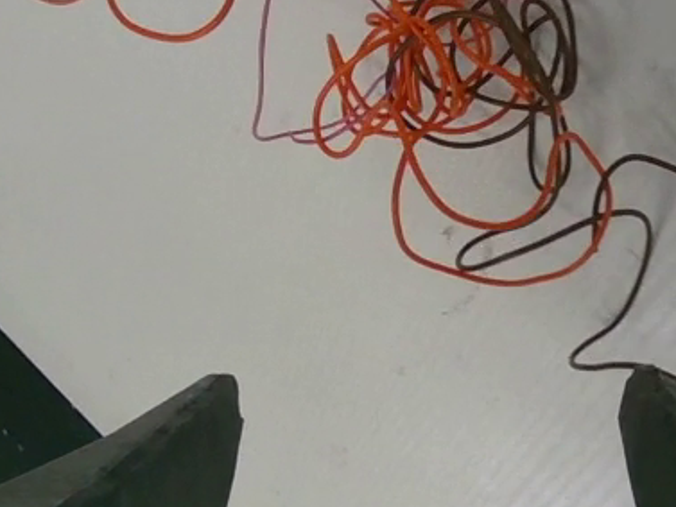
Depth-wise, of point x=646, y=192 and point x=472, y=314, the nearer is point x=646, y=192.
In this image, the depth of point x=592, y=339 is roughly 238 millimetres.
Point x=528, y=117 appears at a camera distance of 234 millimetres.
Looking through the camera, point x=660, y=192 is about 214 millimetres away.
